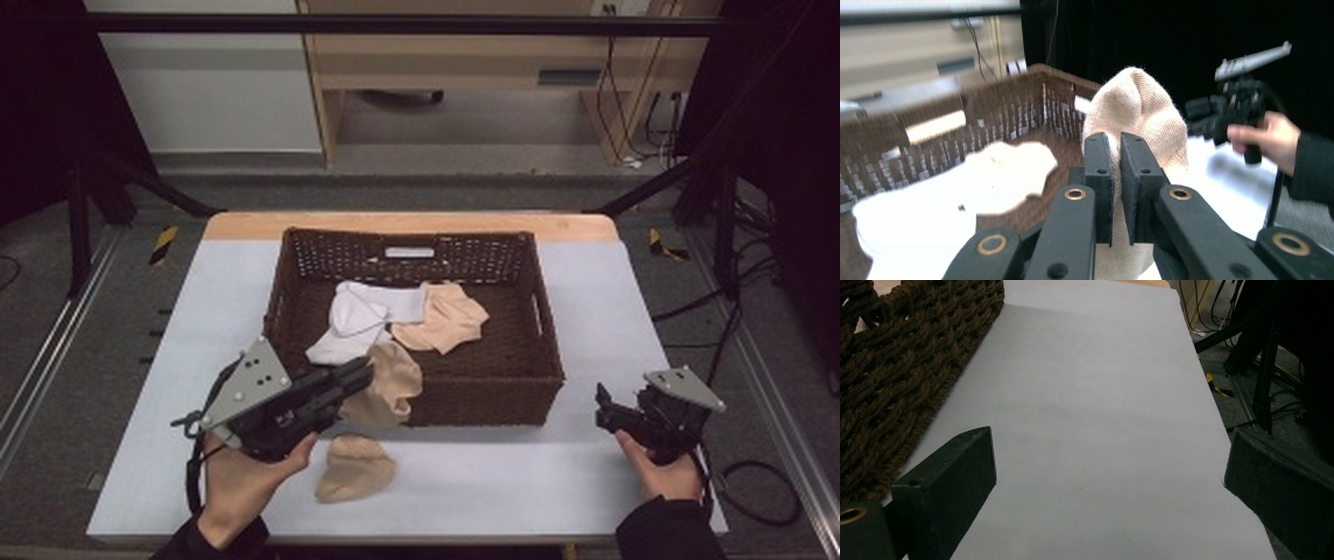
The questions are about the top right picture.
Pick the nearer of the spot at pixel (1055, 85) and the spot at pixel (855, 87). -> spot at pixel (1055, 85)
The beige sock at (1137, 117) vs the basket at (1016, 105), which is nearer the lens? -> beige sock
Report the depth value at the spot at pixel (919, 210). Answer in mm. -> 301
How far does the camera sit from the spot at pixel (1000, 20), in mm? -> 1554
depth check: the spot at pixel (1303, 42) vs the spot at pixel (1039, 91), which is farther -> spot at pixel (1303, 42)
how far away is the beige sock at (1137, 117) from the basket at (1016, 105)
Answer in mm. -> 353
